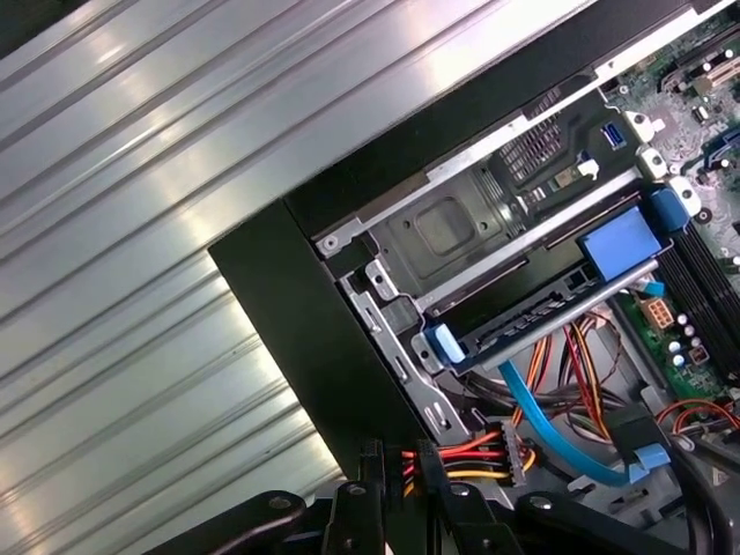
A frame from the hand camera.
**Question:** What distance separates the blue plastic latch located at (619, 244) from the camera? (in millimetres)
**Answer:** ~186 millimetres

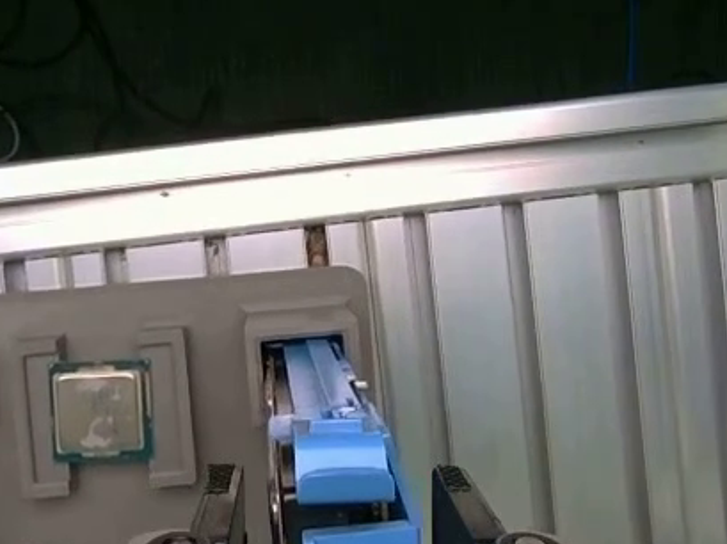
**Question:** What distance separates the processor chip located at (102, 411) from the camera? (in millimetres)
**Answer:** ~259 millimetres

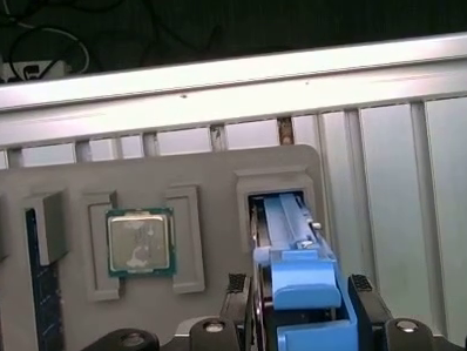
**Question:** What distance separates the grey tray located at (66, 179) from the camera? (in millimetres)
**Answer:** ~263 millimetres

